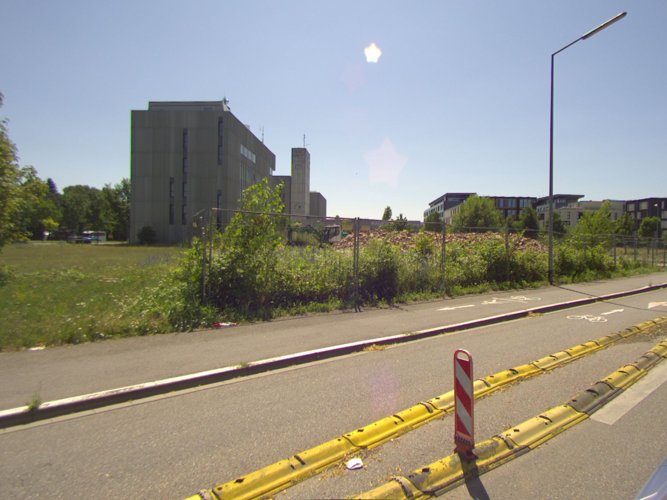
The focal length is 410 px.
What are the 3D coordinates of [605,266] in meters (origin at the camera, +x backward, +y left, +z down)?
(-19.09, -12.93, 0.73)

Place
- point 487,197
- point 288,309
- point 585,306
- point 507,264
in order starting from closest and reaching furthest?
1. point 288,309
2. point 585,306
3. point 507,264
4. point 487,197

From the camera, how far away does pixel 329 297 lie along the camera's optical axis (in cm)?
918

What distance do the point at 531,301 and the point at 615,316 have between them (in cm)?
197

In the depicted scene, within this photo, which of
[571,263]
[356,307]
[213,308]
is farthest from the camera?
[571,263]

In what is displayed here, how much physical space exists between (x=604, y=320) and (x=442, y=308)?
10.9ft

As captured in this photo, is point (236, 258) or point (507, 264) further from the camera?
point (507, 264)

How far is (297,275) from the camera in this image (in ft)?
30.2

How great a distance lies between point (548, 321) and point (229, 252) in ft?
21.6

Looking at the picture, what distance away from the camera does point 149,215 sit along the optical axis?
7588 cm

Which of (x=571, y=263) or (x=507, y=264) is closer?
(x=507, y=264)

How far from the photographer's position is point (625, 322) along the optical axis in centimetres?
815

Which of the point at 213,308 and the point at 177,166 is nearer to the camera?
the point at 213,308

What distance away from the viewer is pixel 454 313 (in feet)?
28.1

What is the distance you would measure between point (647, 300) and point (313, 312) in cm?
1018

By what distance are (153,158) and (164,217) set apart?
34.0 feet

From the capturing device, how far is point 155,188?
75.7m

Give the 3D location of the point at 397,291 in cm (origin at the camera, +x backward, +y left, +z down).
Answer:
(-1067, -165, 103)

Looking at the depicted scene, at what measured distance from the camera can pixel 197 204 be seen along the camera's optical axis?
7515 centimetres

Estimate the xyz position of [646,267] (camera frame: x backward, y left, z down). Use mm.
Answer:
(-21837, -17103, 935)

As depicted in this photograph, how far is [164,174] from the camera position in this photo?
75.4 metres

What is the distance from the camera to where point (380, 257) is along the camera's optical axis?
32.2 feet

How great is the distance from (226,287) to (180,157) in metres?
73.8
